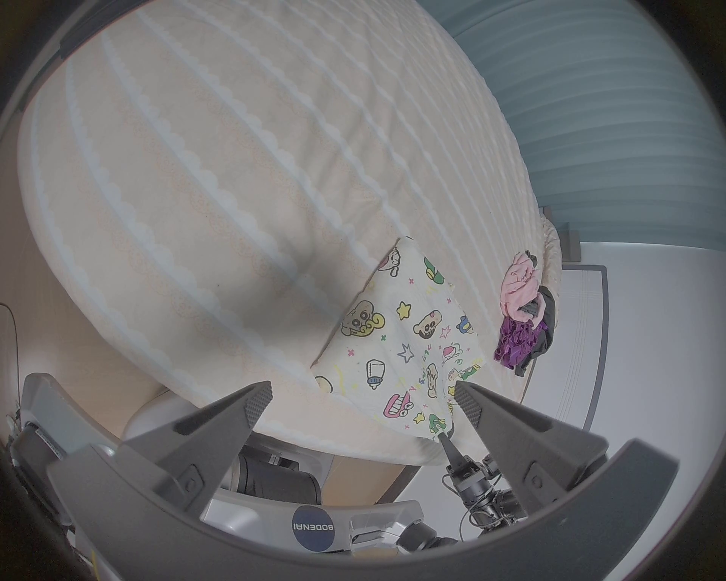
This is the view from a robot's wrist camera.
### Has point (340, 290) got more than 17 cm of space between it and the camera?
Yes

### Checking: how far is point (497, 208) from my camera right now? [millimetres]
It's roughly 480 mm from the lens.

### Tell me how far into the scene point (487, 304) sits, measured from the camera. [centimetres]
Roughly 44.8 cm from the viewpoint.

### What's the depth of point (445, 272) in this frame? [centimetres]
Close to 33.6 cm.

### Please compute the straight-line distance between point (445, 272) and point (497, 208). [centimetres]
Estimated: 35.4 cm.

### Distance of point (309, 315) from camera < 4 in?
No

